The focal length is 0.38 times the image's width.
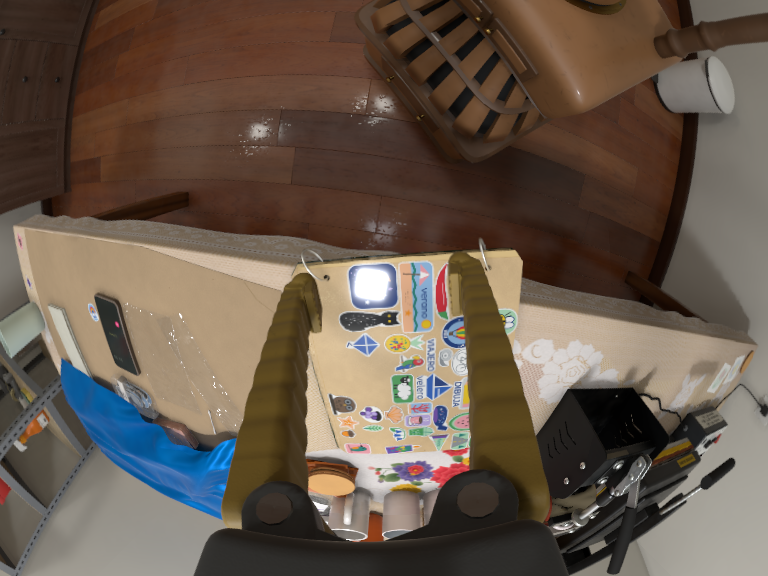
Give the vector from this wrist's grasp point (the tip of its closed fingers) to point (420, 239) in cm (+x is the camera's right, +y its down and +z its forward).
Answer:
(13.6, -17.9, 82.2)

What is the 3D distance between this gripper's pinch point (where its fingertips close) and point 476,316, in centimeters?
11.1

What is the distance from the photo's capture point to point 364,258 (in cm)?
29.2

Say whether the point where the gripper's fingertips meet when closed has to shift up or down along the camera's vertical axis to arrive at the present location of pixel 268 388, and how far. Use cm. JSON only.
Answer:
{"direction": "down", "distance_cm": 4.0}

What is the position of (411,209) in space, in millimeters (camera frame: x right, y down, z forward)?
(99, -283, 1012)

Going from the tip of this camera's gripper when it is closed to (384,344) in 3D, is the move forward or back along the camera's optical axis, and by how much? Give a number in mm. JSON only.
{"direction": "forward", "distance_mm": 95}

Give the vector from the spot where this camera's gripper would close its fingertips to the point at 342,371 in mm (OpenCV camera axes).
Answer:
(-51, 105, 115)

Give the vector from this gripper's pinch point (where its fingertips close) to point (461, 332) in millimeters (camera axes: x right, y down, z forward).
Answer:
(89, 52, 85)

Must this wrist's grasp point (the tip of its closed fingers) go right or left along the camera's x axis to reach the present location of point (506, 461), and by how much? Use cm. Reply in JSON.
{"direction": "right", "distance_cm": 3.1}

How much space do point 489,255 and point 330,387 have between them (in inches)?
10.05

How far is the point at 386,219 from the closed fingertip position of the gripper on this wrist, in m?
0.834

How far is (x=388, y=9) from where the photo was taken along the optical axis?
1.352 ft

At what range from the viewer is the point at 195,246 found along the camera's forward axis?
30.9 cm

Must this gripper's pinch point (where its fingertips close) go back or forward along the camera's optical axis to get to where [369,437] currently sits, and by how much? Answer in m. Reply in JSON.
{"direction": "forward", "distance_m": 0.169}

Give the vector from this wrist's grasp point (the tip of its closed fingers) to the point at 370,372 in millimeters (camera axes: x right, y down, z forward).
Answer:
(-16, 106, 114)

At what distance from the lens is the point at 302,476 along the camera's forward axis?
79 millimetres

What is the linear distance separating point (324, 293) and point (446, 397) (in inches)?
8.34

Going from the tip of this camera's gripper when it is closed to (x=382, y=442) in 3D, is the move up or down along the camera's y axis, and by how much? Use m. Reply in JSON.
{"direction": "down", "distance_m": 0.242}

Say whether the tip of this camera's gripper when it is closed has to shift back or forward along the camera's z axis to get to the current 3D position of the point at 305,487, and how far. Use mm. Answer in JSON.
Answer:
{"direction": "back", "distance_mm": 156}
